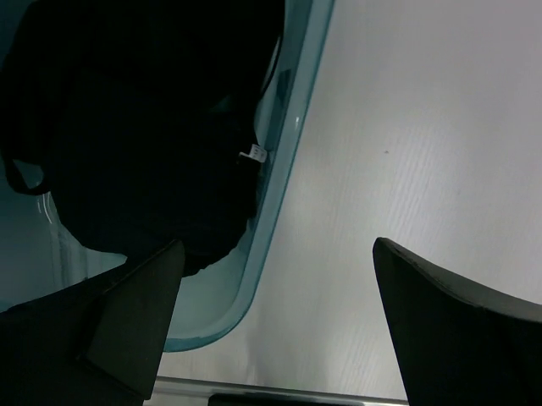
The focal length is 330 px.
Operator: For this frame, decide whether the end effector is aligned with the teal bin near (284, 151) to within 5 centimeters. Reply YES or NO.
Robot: YES.
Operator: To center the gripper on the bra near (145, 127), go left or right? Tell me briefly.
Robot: The bra near (145, 127)? left.
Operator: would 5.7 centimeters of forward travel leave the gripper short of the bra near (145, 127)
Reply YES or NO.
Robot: YES.
